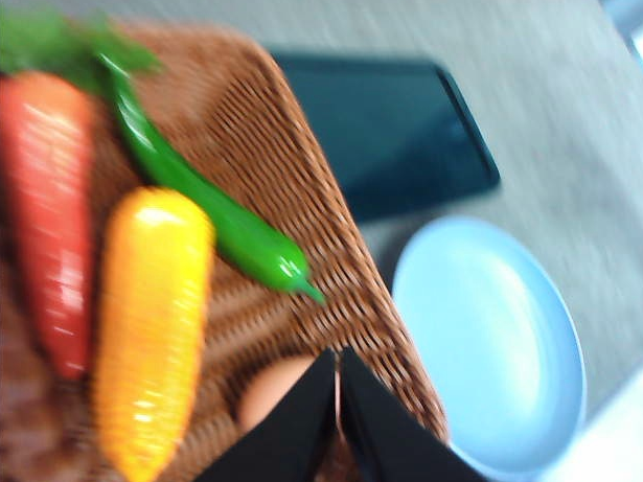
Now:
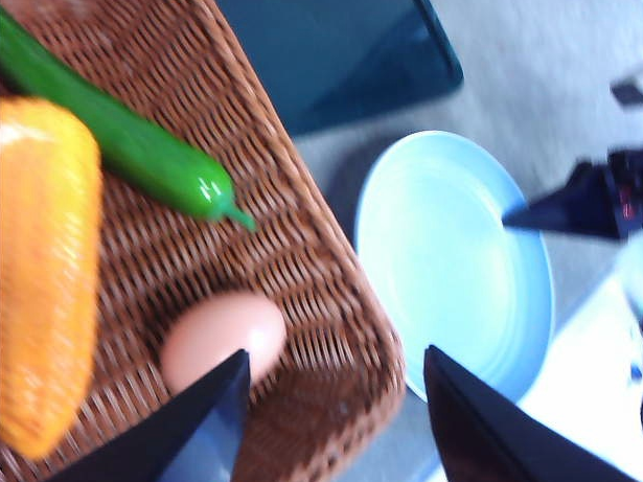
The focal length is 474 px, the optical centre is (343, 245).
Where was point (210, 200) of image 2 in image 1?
[289, 275]
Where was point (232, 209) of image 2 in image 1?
[305, 284]
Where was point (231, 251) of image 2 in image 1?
[298, 321]
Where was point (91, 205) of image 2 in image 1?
[202, 275]
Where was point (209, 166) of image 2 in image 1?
[289, 248]
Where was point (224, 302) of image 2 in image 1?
[291, 365]
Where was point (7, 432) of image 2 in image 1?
[123, 460]
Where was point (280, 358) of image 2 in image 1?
hidden
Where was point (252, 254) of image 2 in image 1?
[317, 325]
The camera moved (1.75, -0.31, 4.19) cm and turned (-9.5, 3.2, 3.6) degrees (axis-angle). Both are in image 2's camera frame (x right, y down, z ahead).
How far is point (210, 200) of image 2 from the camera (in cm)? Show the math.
In image 1: (289, 275)
Lens distortion: small
Without the rotation = (289, 275) rotated by (9.5, -3.2, -3.6) degrees = (261, 200)
Disparity in x = 261 - 210 = 51 px
Pixels from centre = 261 - 343 = -82 px
Depth = (focal length * move right - pixels from centre * move ahead) / disparity = (474 * 1.75 - (-82) * 4.19) / 51 = (829.5 - (-343.58)) / 51 = 1173.08 / 51 = 23.0 cm
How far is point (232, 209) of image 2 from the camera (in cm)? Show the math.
In image 1: (305, 284)
Lens distortion: small
Without the rotation = (305, 284) rotated by (9.5, -3.2, -3.6) degrees = (278, 208)
Disparity in x = 278 - 232 = 46 px
Pixels from centre = 278 - 343 = -65 px
Depth = (focal length * move right - pixels from centre * move ahead) / disparity = (474 * 1.75 - (-65) * 4.19) / 46 = (829.5 - (-272.35)) / 46 = 1101.85 / 46 = 24.0 cm
